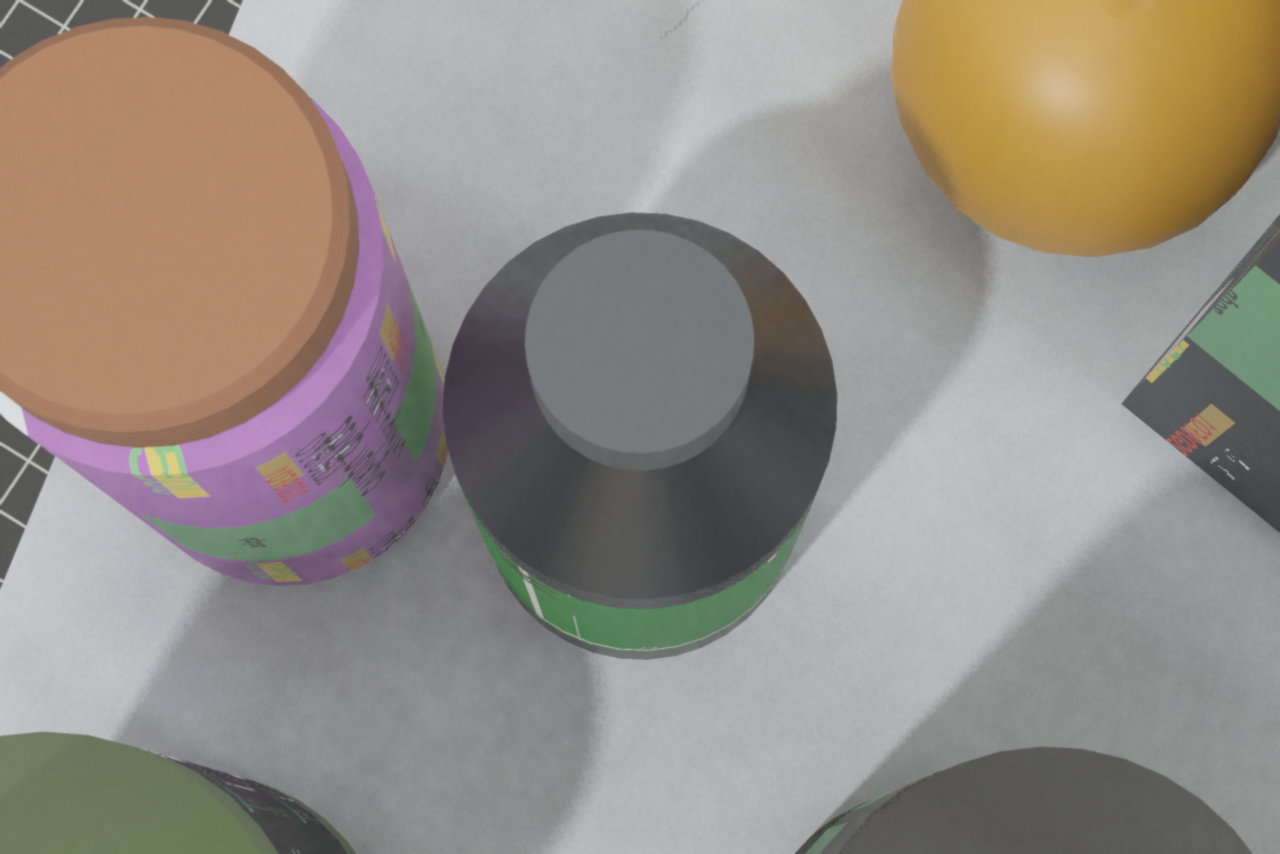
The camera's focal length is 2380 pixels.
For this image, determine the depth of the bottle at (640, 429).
about 30.9 cm
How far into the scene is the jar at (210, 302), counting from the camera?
about 30.2 cm
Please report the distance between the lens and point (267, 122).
about 30.6 cm
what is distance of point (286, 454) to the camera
about 32.9 cm
